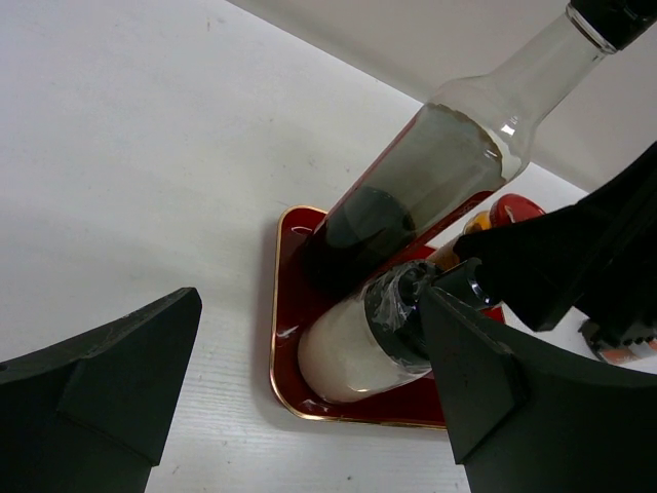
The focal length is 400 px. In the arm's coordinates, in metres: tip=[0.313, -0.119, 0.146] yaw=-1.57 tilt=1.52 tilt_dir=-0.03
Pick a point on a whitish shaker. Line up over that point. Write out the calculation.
Whitish shaker: pixel (359, 340)
Going straight down, the gripper lands at: (205, 392)
Gap right in the image ~ 0.061 m
Gap up in the image ~ 0.017 m
Image right, in the arm's axes = (cos(yaw), sin(yaw)) = (cos(-1.57), sin(-1.57)) = (0.001, -1.000)
Image up, in the arm's axes = (-sin(yaw), cos(yaw)) = (1.000, 0.001)
Move = gap right * image right + gap up * image up = 0.061 * (0.001, -1.000) + 0.017 * (1.000, 0.001) = (0.017, -0.061) m
Target = tip + move = (0.313, -0.119) + (0.017, -0.061) = (0.330, -0.180) m
Length of the move = sqrt(0.017**2 + (-0.061)**2) = 0.063 m
Lined up to begin with (within 0.02 m)? 0.063 >= 0.02, so no
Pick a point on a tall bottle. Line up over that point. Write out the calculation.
Tall bottle: pixel (431, 165)
Going straight down, the gripper lands at: (205, 392)
Gap right in the image ~ 0.064 m
Gap up in the image ~ 0.090 m
Image right, in the arm's axes = (cos(yaw), sin(yaw)) = (cos(-1.57), sin(-1.57)) = (0.001, -1.000)
Image up, in the arm's axes = (-sin(yaw), cos(yaw)) = (1.000, 0.001)
Move = gap right * image right + gap up * image up = 0.064 * (0.001, -1.000) + 0.090 * (1.000, 0.001) = (0.090, -0.064) m
Target = tip + move = (0.313, -0.119) + (0.090, -0.064) = (0.403, -0.183) m
Length of the move = sqrt(0.090**2 + (-0.064)**2) = 0.110 m
Lined up to begin with (within 0.02 m)? 0.110 >= 0.02, so no
